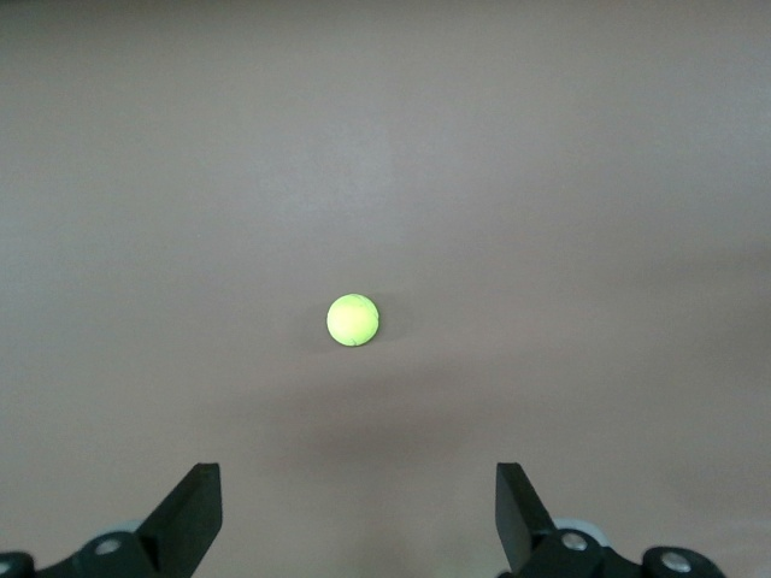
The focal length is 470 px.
### Which side of the fingers is the tennis ball at [352, 318] on, and how far over? Measure in cm.
left 3.7 centimetres

### I want to know how far the tennis ball at [352, 318] is from the camera. Measure in cm.
58.9 centimetres

